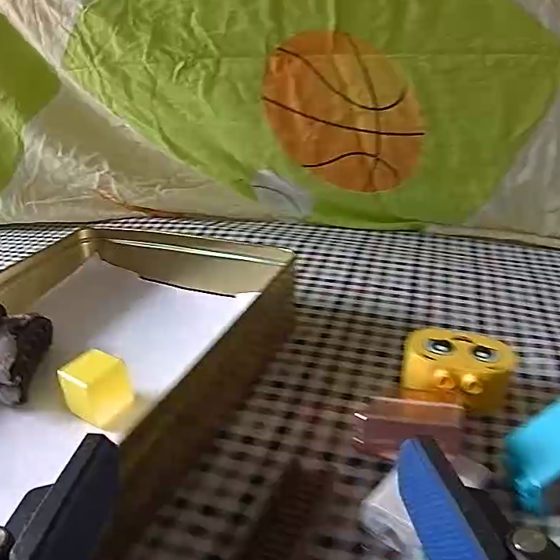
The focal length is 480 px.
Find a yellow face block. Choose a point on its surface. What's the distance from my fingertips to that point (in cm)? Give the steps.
Where the fingertips would meet: pixel (260, 447), depth ≈ 12.9 cm
Yellow face block: pixel (95, 384), depth ≈ 23.7 cm
Forward = object depth − fingertip depth = 23.7 − 12.9 = 10.8 cm
Right of the fingertips ≈ -8.3 cm
Down from the fingertips ≈ 0.0 cm
Total distance = √(forward² + right² + down²) = √(10.8² + (-8.3)² + 0.0²) = 13.6 cm
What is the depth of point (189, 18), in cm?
40.7
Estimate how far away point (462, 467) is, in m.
0.19
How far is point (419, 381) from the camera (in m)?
0.25
